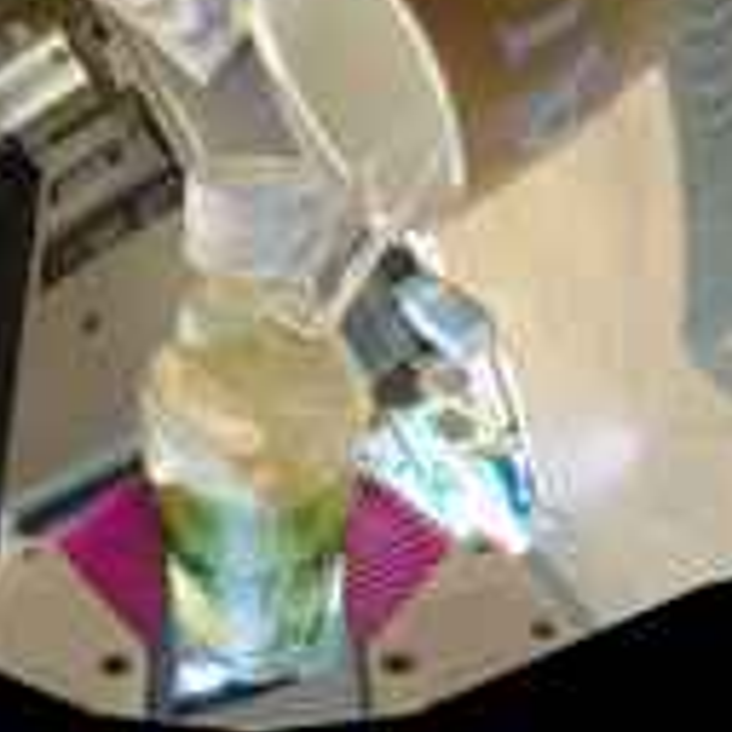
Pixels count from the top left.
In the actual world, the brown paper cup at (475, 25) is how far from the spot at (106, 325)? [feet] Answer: 9.7
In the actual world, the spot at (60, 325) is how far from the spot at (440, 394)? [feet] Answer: 9.8
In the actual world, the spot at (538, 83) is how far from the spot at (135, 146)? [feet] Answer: 18.5
